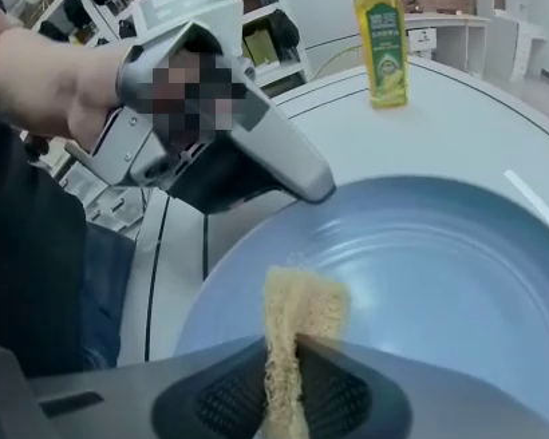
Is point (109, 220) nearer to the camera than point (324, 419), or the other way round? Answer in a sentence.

I'd say point (324, 419).

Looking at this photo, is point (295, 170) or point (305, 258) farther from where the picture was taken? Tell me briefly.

point (305, 258)

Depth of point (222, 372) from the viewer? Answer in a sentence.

I'd estimate 6.4 cm.

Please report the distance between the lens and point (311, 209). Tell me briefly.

Depth: 13.1 cm.

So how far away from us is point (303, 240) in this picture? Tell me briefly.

About 13.6 cm from the camera.

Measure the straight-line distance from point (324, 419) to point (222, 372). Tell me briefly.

Best guess: 6.1 cm.

